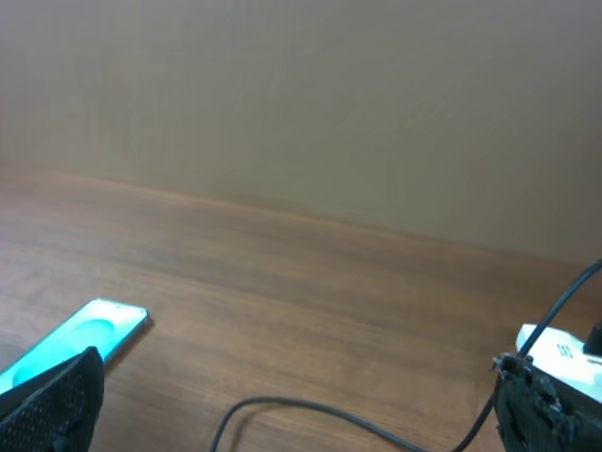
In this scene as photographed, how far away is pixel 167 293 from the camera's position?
45.3 cm

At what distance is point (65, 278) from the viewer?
465 mm

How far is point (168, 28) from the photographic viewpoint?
0.61 meters

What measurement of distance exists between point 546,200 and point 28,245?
2.311 ft

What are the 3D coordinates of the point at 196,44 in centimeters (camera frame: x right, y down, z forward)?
(-15.7, -27.2, 60.8)

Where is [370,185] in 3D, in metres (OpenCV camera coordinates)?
(0.108, -0.063, 0.628)

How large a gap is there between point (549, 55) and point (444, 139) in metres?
0.16

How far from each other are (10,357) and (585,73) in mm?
693

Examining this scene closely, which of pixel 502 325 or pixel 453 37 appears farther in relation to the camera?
pixel 453 37

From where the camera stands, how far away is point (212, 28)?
1.943 ft

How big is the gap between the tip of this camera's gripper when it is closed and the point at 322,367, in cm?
29.4

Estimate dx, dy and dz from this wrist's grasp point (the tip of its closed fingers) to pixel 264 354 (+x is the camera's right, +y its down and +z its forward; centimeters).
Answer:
(-3.4, 8.5, 28.5)

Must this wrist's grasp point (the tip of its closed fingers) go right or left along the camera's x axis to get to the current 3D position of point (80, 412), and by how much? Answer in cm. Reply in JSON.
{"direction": "left", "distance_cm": 4.6}

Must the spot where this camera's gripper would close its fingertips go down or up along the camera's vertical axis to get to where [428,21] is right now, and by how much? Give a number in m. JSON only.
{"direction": "up", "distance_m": 0.297}

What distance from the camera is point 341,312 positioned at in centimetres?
45.0

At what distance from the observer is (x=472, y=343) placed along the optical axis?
0.42 metres

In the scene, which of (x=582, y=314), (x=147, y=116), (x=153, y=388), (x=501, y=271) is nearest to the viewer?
(x=153, y=388)

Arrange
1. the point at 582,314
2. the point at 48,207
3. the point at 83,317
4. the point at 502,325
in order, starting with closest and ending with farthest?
the point at 83,317 < the point at 502,325 < the point at 582,314 < the point at 48,207

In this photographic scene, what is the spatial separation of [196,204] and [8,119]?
41.4 centimetres

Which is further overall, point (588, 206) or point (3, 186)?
point (3, 186)

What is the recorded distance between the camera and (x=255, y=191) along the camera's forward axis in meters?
0.69

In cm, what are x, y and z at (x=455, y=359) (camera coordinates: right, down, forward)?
(15.1, 13.0, 39.4)

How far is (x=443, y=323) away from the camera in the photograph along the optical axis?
44.6 centimetres

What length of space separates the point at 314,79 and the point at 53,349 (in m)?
0.46

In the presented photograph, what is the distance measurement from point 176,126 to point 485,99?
47.3cm

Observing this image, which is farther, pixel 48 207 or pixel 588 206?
pixel 48 207

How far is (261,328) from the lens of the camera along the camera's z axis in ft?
1.35
